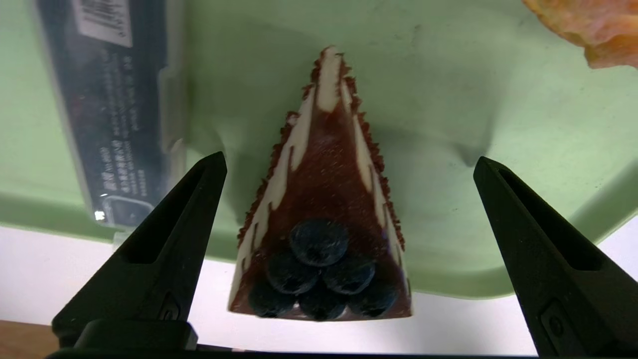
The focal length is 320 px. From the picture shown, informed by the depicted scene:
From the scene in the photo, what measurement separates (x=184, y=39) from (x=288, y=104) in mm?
37

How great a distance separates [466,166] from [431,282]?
0.244 ft

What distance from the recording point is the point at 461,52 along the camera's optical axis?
10.1 cm

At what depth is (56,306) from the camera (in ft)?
0.71

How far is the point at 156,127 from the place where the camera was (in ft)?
0.33

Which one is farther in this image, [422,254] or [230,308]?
[422,254]

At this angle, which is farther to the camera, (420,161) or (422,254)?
(422,254)

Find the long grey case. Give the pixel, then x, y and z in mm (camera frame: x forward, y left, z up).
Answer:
(120, 114), at (99, 62, 21)

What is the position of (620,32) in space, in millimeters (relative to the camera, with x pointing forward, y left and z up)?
(66, -62, 31)

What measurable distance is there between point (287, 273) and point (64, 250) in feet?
0.52

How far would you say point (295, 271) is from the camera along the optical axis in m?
0.09

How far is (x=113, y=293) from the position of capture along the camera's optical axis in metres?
0.06

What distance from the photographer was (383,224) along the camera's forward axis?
0.09m

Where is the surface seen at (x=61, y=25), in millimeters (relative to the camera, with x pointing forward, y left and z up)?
(83, 67, 40)

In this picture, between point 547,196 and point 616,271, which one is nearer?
point 616,271

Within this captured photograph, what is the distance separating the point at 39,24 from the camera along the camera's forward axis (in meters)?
0.08

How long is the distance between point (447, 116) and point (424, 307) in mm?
139

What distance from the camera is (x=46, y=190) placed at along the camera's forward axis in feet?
0.46
